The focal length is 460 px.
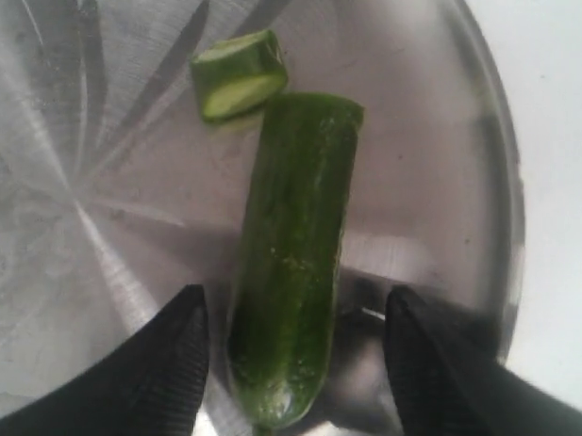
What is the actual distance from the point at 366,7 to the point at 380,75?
0.022 m

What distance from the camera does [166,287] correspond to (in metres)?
0.134

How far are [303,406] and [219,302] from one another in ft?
0.117

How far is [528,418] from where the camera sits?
0.066 m

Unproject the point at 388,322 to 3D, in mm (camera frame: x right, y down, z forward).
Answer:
(24, 25, 114)

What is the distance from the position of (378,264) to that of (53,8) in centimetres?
12.5

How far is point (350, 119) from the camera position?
116 millimetres

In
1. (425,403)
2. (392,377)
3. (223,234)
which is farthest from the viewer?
(223,234)

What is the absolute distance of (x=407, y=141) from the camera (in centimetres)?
13.7

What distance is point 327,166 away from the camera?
0.113 meters

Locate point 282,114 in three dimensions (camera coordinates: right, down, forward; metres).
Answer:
(-0.002, -0.026, 0.117)

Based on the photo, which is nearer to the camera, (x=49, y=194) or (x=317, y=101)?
(x=317, y=101)

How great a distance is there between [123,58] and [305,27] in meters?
0.056

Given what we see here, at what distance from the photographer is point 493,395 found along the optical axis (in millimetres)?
72

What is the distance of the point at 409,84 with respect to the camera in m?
0.137

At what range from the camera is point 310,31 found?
0.453ft

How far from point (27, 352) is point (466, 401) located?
11.7 centimetres

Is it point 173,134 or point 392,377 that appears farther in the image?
point 173,134

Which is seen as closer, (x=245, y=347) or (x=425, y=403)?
(x=425, y=403)

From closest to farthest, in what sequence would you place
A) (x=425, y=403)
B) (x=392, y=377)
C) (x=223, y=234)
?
(x=425, y=403), (x=392, y=377), (x=223, y=234)

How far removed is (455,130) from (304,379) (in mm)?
83

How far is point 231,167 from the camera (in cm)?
13.5

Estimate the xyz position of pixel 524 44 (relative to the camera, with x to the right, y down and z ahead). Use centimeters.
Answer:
(7.1, -5.3, 14.0)
